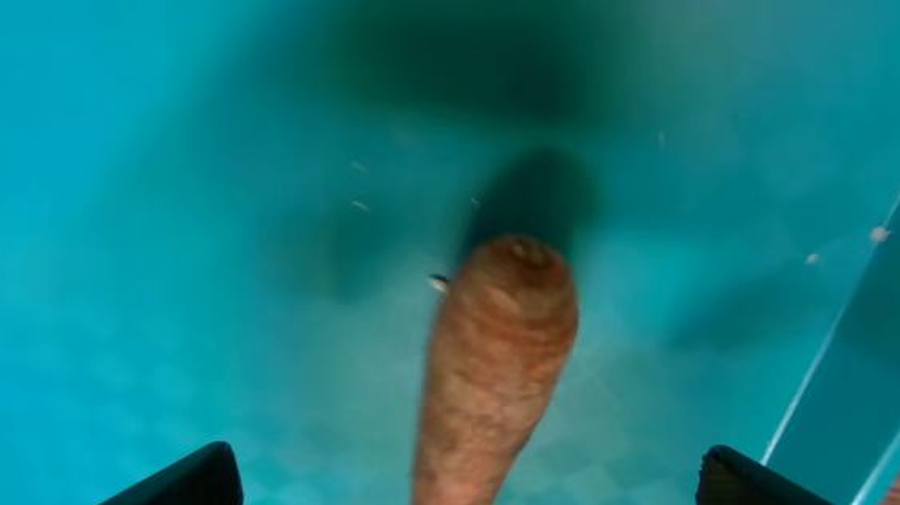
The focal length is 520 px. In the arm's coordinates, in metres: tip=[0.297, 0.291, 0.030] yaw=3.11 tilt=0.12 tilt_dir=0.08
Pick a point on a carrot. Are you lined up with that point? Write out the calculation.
Carrot: pixel (505, 331)
Spot straight below the gripper: (470, 447)
Gap right in the image ≈ 0.006 m
Gap up in the image ≈ 0.029 m
Image right, in the arm's axes = (cos(yaw), sin(yaw)) = (cos(3.11), sin(3.11)) = (-1.000, 0.032)
Image up, in the arm's axes = (-sin(yaw), cos(yaw)) = (-0.032, -1.000)
Move = gap right × image right + gap up × image up = 0.006 × (-1.000, 0.032) + 0.029 × (-0.032, -1.000) = (-0.007, -0.029) m
Goal = tip + move = (0.297, 0.291) + (-0.007, -0.029) = (0.290, 0.262) m
Length of the move = √((-0.007)² + (-0.029)²) = 0.030 m
Lined up (within 0.02 m)? 0.030 ≥ 0.02, so no
